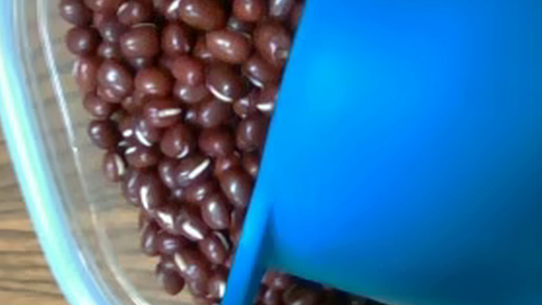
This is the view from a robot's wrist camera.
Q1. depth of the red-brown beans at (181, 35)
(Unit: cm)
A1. 11.4cm

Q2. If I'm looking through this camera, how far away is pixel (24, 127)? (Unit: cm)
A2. 12.0cm

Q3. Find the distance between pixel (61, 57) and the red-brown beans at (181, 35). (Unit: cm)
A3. 2.6cm

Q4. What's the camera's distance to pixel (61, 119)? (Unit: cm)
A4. 12.3cm

